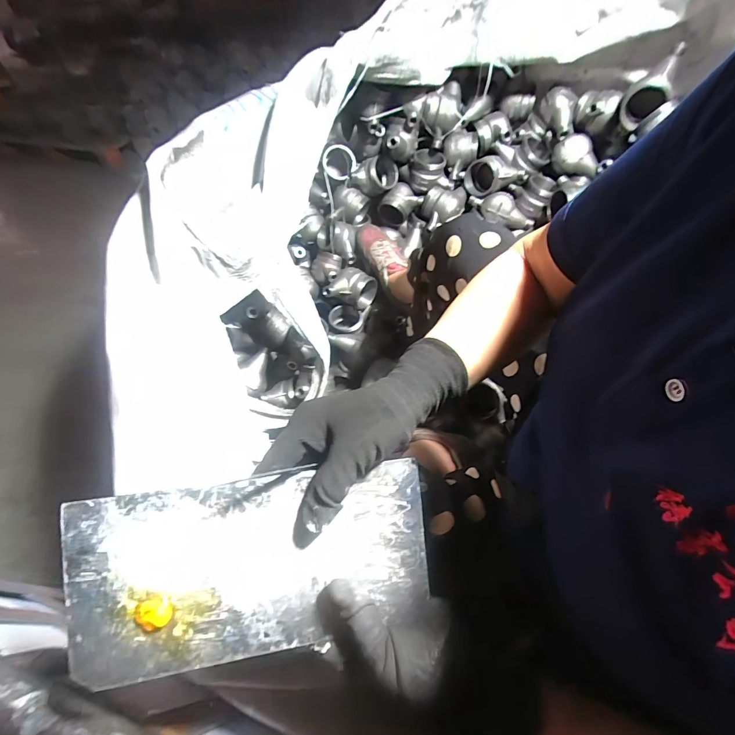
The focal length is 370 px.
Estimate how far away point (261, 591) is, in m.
0.26
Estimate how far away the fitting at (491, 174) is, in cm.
86.9
